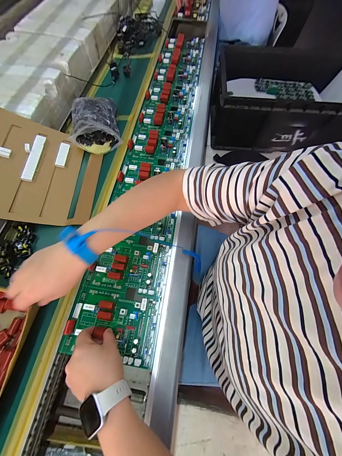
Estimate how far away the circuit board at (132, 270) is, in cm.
40.2
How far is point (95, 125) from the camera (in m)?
0.499
